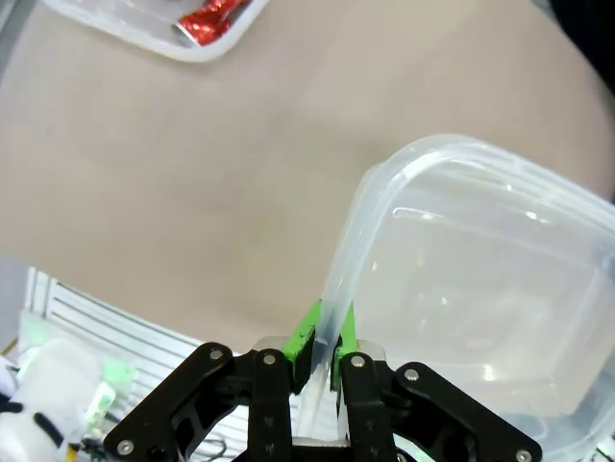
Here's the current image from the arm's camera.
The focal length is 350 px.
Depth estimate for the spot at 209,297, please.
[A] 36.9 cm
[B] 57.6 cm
A
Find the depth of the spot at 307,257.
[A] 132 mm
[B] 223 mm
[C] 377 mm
C
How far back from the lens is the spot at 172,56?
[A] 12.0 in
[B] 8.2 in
A
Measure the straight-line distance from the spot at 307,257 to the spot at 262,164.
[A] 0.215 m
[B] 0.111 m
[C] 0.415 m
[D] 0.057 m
B
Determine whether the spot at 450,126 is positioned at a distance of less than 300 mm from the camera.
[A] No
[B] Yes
A
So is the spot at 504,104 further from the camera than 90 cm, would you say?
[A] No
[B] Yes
A
